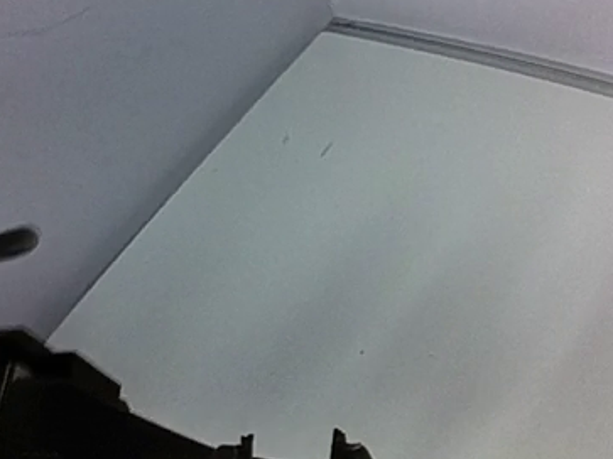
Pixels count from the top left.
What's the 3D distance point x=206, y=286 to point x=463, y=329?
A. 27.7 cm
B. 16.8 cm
A
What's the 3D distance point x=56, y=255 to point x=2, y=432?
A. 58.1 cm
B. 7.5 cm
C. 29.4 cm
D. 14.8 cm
A
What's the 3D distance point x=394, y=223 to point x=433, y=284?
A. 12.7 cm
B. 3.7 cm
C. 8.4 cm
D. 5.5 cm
C
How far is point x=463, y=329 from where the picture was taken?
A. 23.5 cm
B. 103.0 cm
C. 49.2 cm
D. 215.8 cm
C
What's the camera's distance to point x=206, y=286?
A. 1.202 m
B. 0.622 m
B
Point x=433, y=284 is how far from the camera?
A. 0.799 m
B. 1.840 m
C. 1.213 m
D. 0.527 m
D
